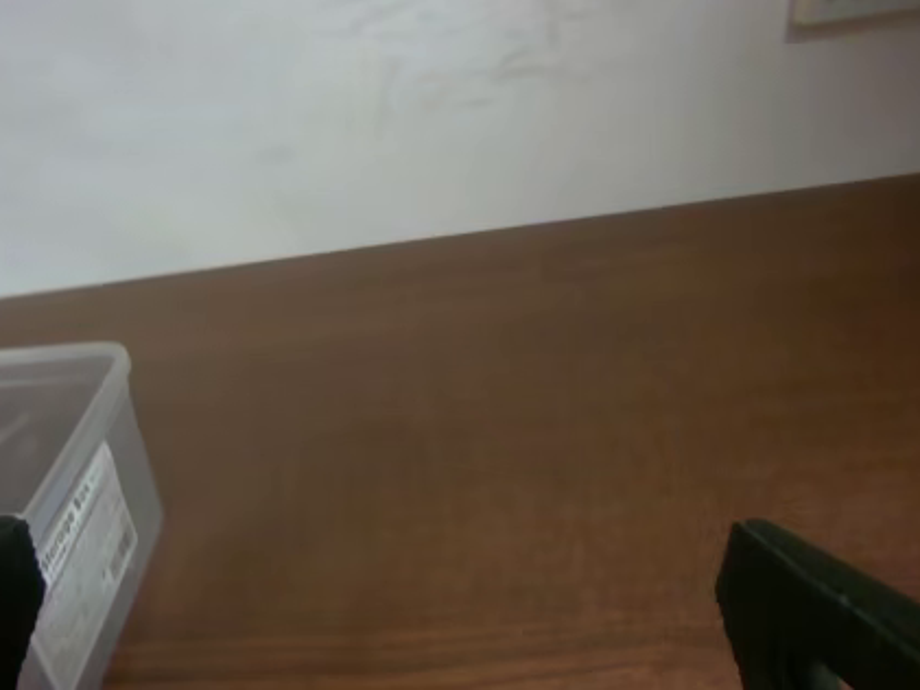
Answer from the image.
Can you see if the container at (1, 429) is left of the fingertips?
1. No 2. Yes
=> 2. Yes
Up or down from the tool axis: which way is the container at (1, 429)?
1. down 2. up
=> 1. down
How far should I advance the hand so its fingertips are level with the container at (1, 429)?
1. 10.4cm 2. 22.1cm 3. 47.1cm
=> 2. 22.1cm
